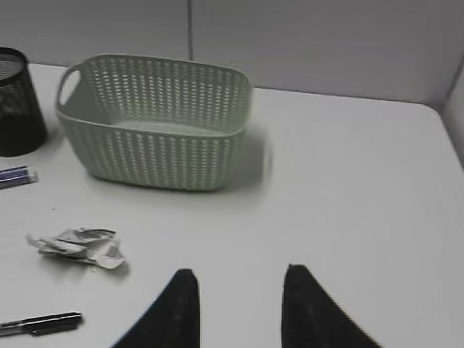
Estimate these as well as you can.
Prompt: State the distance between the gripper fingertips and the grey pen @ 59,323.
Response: 0.327 meters

